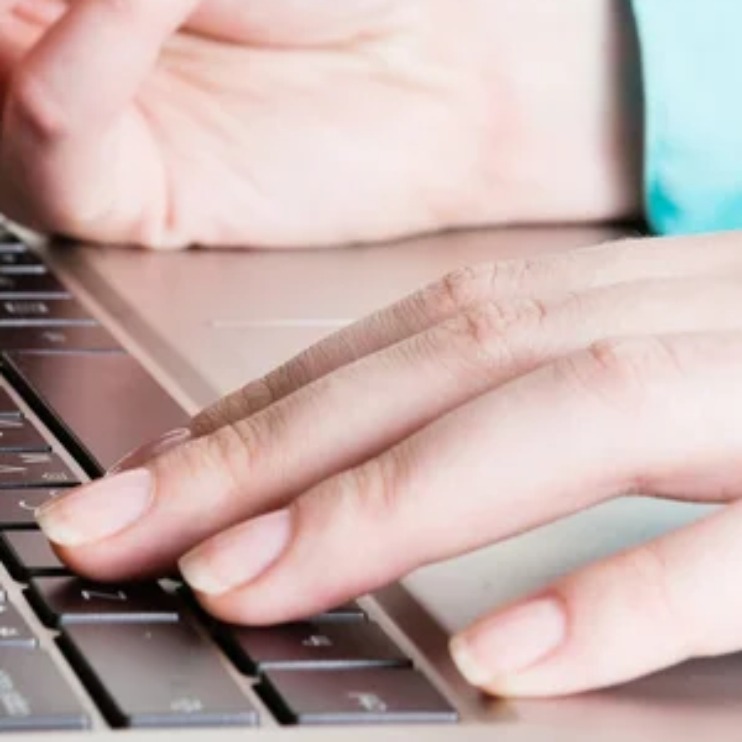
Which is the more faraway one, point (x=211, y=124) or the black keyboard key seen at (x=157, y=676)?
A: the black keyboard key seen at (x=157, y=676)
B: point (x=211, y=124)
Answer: B
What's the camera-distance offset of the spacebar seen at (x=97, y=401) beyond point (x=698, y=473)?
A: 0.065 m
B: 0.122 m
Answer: A
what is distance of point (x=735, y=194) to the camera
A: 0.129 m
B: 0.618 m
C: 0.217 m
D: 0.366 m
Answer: B
